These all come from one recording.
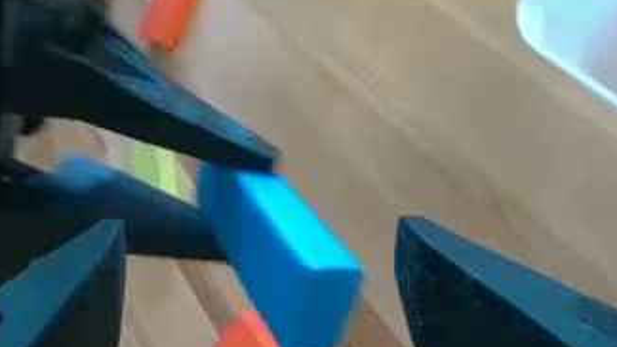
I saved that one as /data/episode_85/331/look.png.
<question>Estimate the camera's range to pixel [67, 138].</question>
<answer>roughly 49 cm</answer>
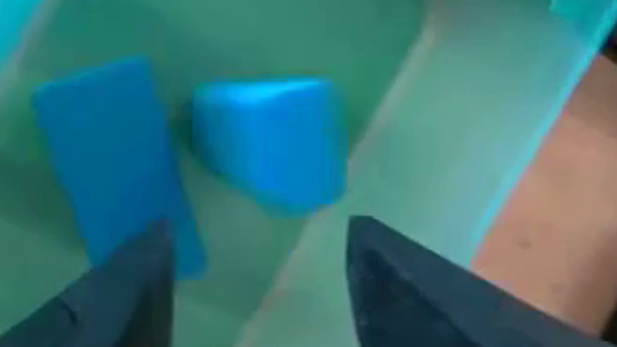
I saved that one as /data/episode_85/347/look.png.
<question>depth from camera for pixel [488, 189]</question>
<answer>roughly 16 cm</answer>
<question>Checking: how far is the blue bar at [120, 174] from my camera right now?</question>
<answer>roughly 16 cm</answer>
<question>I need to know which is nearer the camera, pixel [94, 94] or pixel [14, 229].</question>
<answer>pixel [94, 94]</answer>
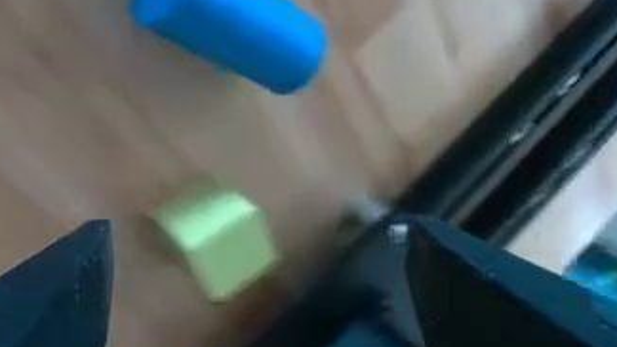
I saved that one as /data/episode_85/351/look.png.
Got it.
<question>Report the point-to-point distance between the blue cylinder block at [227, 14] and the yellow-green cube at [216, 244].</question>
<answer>roughly 8 cm</answer>
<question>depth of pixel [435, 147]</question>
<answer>roughly 33 cm</answer>
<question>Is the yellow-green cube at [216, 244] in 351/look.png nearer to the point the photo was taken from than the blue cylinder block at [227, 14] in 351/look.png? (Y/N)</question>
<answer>N</answer>
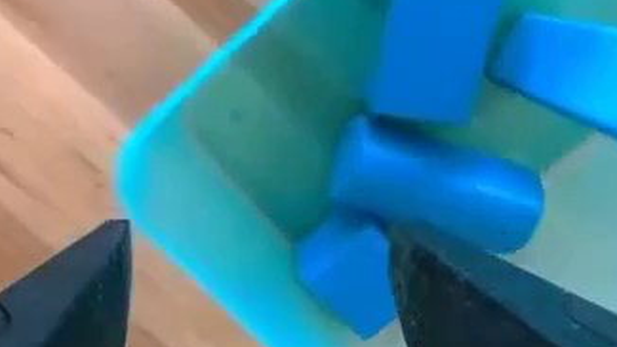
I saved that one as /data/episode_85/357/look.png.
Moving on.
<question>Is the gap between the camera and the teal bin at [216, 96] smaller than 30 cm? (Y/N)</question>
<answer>Y</answer>
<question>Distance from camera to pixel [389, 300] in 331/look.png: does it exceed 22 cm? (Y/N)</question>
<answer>Y</answer>
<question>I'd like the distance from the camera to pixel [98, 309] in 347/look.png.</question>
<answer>roughly 7 cm</answer>
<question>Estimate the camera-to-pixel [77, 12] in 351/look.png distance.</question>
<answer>roughly 19 cm</answer>
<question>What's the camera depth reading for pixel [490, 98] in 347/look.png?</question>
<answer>roughly 18 cm</answer>
